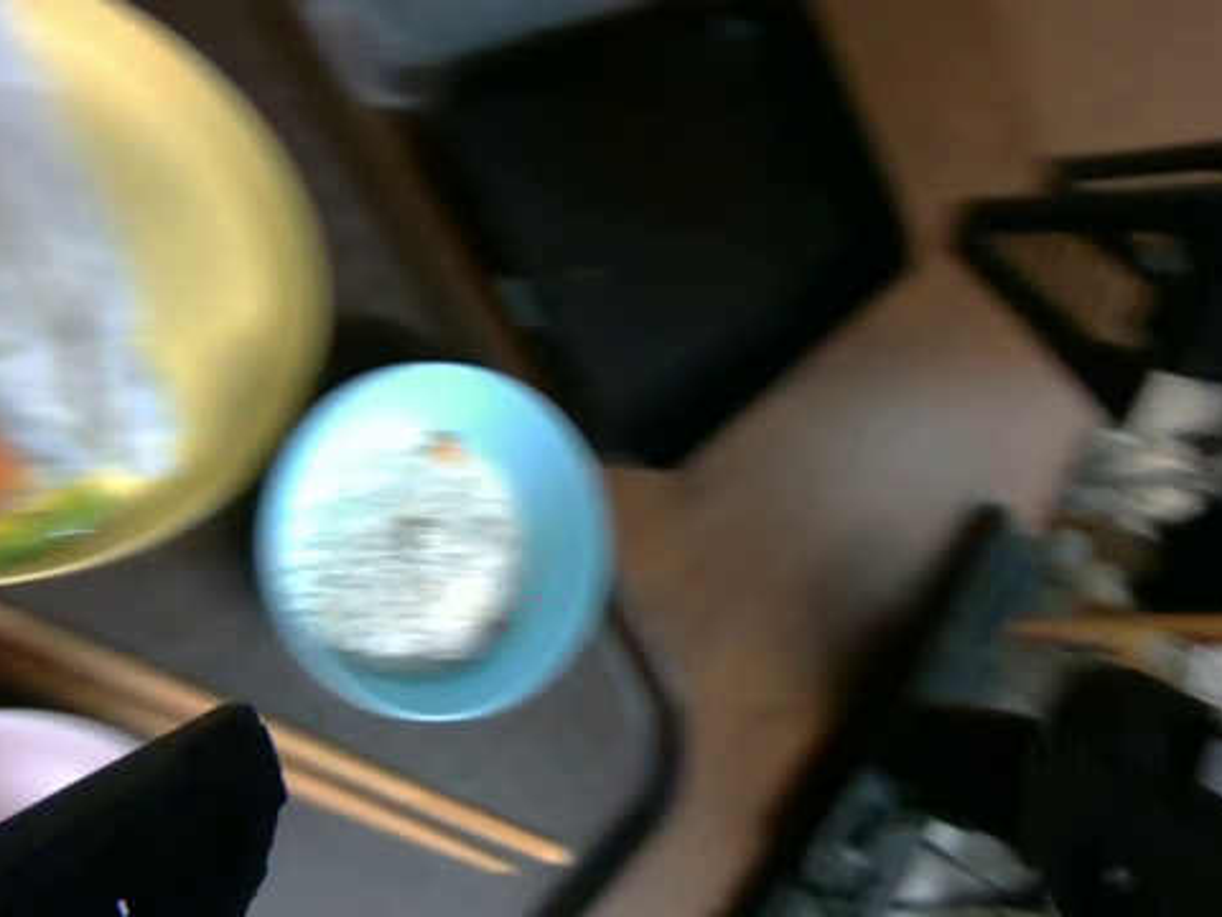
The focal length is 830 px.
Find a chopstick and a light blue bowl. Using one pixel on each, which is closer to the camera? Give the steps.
Chopstick: at (120, 678), depth ≈ 25.3 cm
Light blue bowl: at (436, 396), depth ≈ 29.8 cm
Comparison: 25.3 < 29.8
Closer to the camera: chopstick
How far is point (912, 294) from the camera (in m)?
0.571
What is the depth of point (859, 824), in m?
0.433
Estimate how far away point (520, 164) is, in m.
0.372
